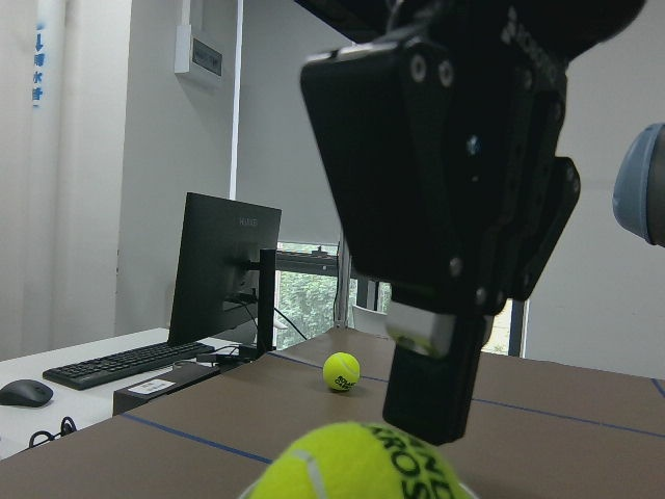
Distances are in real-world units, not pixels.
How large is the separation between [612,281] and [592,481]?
1.770 meters

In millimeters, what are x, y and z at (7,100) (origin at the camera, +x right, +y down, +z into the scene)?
(-1449, -675, 2141)

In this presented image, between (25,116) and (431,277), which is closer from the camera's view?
(431,277)

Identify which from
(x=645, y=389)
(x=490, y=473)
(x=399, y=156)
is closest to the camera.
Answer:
(x=399, y=156)

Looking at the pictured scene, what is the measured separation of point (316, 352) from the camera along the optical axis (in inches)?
43.84

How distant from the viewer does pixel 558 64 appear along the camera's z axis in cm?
15.2

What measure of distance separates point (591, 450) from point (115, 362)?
1.047 m

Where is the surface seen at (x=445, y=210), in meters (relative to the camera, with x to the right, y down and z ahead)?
(0.032, -0.012, 0.136)

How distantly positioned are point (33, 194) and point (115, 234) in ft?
1.390

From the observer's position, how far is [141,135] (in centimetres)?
221.1

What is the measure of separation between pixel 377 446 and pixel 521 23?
124 mm

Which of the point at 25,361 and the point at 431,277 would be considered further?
the point at 25,361

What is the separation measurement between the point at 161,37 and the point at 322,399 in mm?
2077

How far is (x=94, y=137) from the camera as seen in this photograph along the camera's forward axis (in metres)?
2.171

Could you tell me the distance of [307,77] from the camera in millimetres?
125

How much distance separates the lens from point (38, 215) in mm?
2182

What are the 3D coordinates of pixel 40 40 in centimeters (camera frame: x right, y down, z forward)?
(-129.1, -93.4, 211.6)

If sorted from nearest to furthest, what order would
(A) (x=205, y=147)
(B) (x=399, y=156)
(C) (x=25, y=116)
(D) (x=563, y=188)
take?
1. (B) (x=399, y=156)
2. (D) (x=563, y=188)
3. (C) (x=25, y=116)
4. (A) (x=205, y=147)

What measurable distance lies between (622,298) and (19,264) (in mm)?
2691

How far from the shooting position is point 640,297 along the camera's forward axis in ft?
6.799

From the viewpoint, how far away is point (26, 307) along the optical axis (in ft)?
7.344

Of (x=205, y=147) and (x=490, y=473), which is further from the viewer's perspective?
(x=205, y=147)

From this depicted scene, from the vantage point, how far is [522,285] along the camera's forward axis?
0.587ft
